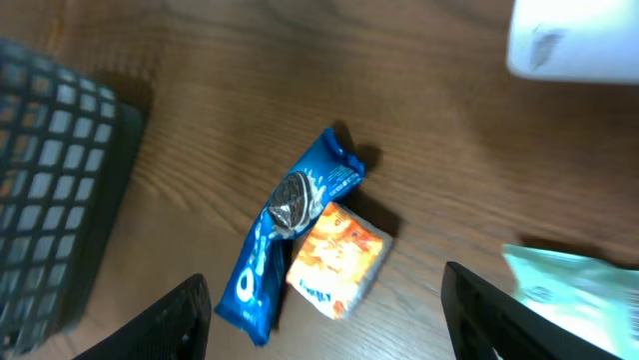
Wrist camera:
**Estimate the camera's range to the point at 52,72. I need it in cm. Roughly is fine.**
34 cm

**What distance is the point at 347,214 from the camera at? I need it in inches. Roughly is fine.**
9 in

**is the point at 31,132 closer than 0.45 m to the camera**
yes

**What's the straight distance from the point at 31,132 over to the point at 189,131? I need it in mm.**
148 mm

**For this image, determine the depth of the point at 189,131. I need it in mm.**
384 mm

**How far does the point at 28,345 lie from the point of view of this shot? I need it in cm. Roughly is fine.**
38 cm

